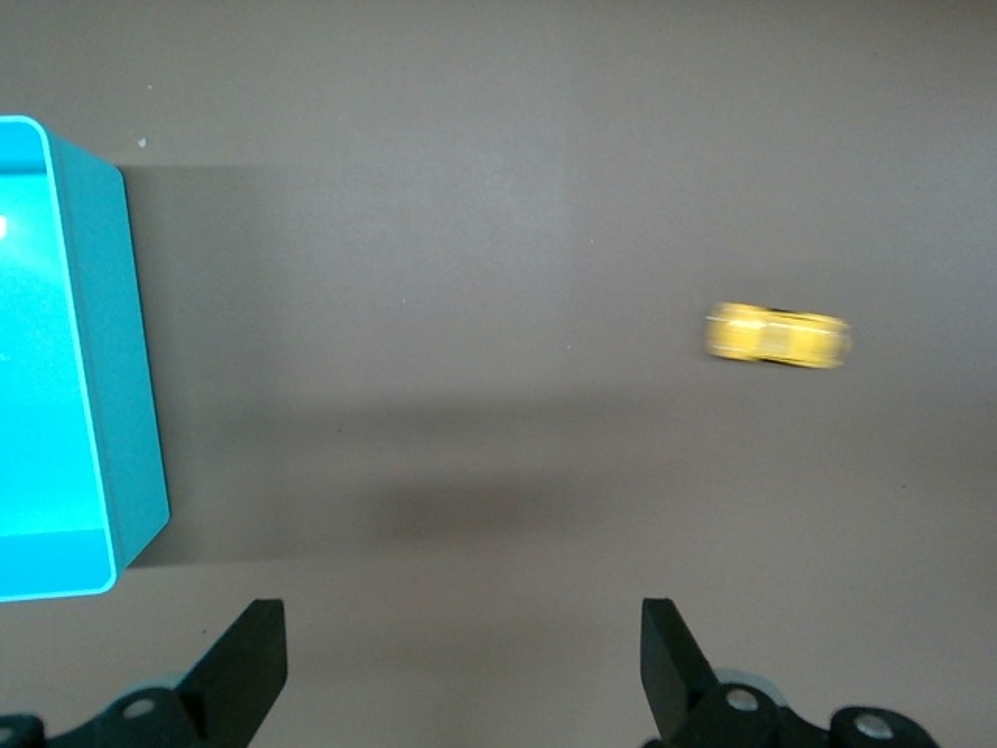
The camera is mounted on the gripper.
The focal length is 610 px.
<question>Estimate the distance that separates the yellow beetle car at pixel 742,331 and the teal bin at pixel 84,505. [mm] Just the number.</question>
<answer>592</answer>
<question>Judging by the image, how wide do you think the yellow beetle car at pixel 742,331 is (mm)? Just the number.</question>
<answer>45</answer>
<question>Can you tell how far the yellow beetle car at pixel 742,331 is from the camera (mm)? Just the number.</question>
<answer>520</answer>
